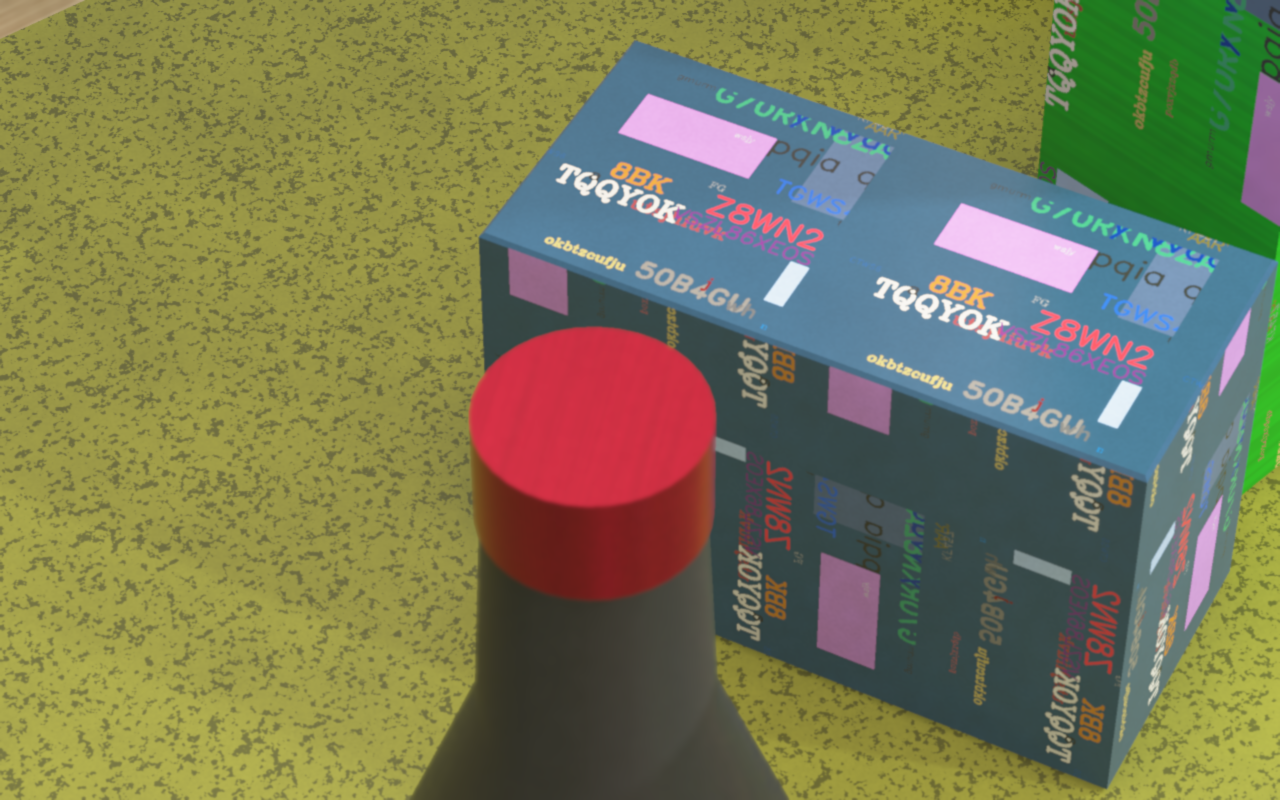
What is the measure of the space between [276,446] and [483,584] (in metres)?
0.303

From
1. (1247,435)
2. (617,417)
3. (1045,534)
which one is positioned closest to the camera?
(617,417)

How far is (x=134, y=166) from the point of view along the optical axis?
85.9cm

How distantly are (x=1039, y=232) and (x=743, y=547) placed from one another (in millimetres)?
81

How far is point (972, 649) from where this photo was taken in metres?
0.733

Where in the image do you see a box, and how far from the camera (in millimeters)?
(912, 395), 695 millimeters

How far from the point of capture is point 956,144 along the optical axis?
2.831 ft

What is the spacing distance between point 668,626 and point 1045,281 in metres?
0.229

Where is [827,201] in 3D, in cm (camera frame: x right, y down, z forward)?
(3.4, -3.6, 72.7)

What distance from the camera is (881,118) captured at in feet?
2.850

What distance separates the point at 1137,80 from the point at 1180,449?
0.276 feet

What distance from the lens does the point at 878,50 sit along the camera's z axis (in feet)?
2.900

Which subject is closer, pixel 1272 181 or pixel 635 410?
pixel 635 410

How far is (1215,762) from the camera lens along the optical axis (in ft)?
2.448

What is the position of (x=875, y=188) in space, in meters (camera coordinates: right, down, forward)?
(0.043, -0.038, 0.730)

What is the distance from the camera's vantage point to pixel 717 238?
721 millimetres

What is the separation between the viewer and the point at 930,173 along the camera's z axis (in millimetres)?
732

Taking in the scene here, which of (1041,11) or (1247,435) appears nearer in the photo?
(1247,435)
